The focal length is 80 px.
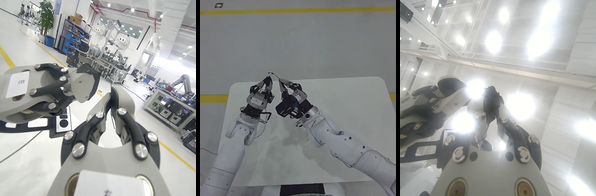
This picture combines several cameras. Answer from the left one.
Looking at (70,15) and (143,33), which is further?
(143,33)

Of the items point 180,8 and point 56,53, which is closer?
point 180,8

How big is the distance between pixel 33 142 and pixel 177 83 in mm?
3718

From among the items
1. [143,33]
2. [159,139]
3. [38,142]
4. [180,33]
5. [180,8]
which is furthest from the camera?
[143,33]

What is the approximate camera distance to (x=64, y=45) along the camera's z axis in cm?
483.1

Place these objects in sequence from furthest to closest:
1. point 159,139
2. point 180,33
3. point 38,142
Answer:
point 180,33
point 159,139
point 38,142

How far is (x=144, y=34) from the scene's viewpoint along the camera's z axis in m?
5.328

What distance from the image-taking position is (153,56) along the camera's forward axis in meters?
5.637

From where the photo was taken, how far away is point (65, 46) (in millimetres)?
4818

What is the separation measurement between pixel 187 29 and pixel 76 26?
19.981 feet

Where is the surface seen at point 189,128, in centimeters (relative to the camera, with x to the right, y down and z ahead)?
(284.8, 95.5, 226.1)

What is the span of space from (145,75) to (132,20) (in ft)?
14.195

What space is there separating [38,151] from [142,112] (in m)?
2.898

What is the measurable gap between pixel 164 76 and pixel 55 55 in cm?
744.4

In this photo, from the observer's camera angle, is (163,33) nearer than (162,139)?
No

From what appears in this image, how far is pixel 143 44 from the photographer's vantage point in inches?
216.28

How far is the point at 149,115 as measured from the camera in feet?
8.985

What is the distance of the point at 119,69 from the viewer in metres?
3.739

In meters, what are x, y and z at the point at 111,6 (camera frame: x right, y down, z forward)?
(1.037, -6.950, 5.670)

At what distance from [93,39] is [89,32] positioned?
2038mm

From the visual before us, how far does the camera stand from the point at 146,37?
5300mm

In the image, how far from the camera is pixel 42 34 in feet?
16.644

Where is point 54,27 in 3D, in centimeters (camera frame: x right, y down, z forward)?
(-236.0, -391.3, 470.5)
